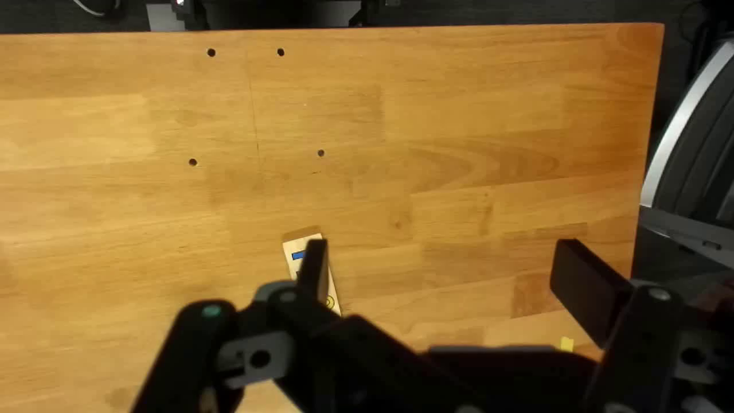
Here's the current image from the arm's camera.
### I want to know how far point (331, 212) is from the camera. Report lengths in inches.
22.9 inches

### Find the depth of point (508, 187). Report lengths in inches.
24.7 inches

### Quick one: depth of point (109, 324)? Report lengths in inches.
22.0 inches

